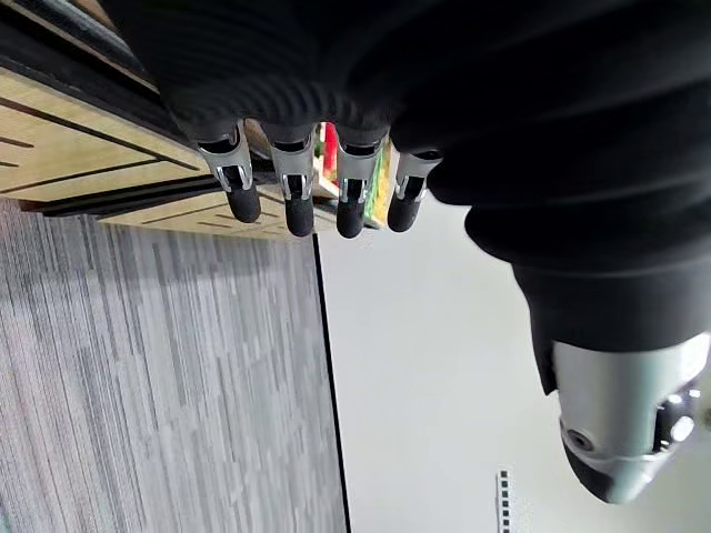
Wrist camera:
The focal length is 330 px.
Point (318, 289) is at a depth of 2.013 meters.
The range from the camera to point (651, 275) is 0.057 meters.
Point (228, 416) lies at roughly 1.147 meters from the camera.
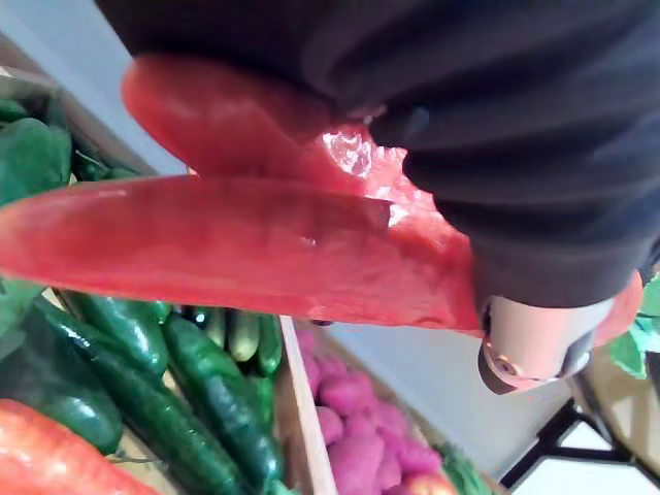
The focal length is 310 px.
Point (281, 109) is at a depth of 0.070 meters.
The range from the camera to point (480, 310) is 0.104 meters.
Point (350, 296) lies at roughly 0.105 meters from the camera.
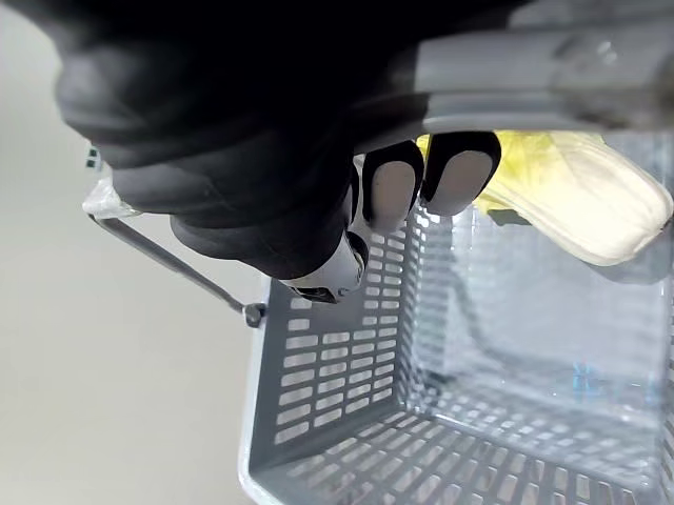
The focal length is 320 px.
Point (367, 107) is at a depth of 0.063 meters.
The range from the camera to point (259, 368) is 0.247 meters.
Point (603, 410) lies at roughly 0.250 meters from the camera.
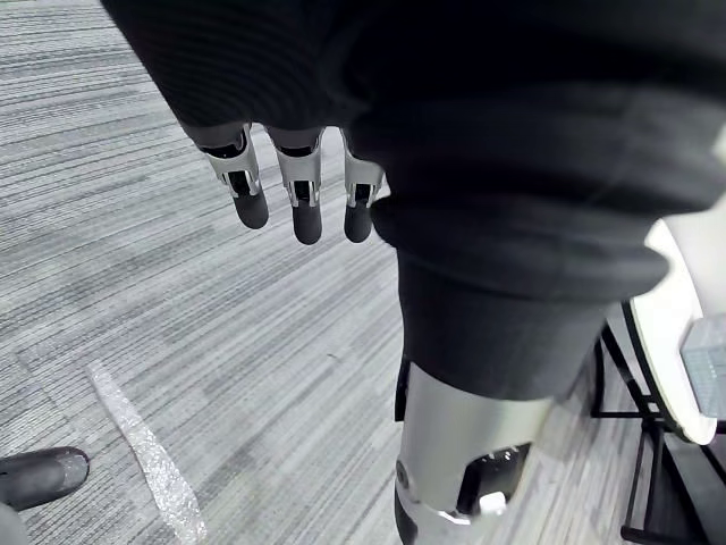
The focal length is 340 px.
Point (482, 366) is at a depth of 0.065 meters.
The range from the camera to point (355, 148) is 0.070 meters.
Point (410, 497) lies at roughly 0.085 meters from the camera.
